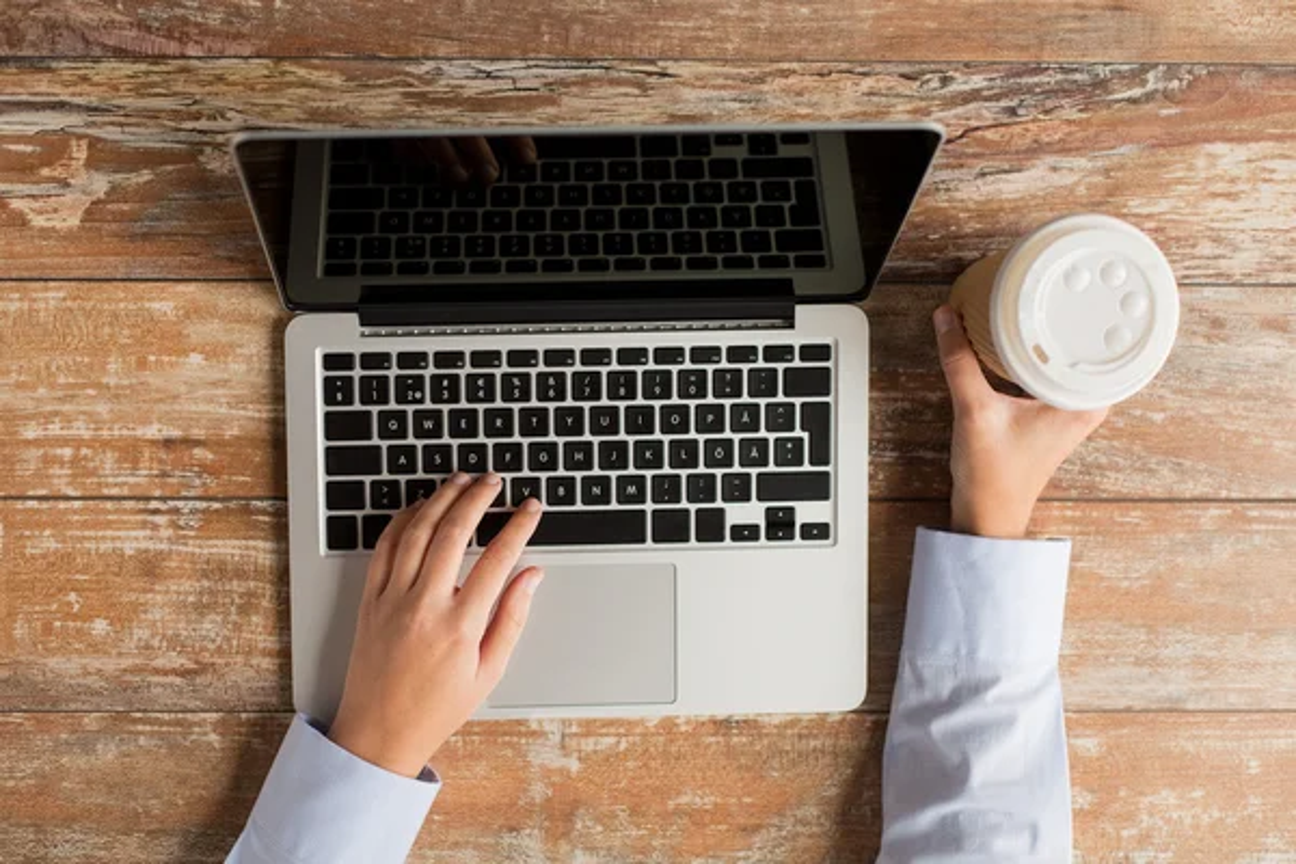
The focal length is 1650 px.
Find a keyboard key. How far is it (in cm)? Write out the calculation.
Pixel: (577, 528)
Edges: (478, 530), (646, 528)
Apparent size = √((646 - 478)² + (530 - 528)²) = 168 px
Physical size ≈ 9.0 cm
Distance = focal length × physical size / apparent size = 1650 × 9.0 / 168 = 88.4 cm
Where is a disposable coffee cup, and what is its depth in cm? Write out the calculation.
Pixel: (1074, 312)
Edges: (951, 305), (1178, 309)
Apparent size = √((1178 - 951)² + (309 - 305)²) = 227 px
Physical size ≈ 10.9 cm
Distance = focal length × physical size / apparent size = 1650 × 10.9 / 227 = 79.2 cm
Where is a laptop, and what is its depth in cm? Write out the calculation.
Pixel: (597, 389)
Edges: (240, 176), (862, 545)
Apparent size = √((862 - 240)² + (545 - 176)²) = 723 px
Physical size ≈ 38.3 cm
Distance = focal length × physical size / apparent size = 1650 × 38.3 / 723 = 87.4 cm
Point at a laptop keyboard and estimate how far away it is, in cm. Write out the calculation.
Pixel: (588, 441)
Edges: (325, 437), (830, 446)
Apparent size = √((830 - 325)² + (446 - 437)²) = 505 px
Physical size ≈ 26.8 cm
Distance = focal length × physical size / apparent size = 1650 × 26.8 / 505 = 87.6 cm
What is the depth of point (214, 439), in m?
0.904
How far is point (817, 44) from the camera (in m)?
0.882
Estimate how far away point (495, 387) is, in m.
0.878
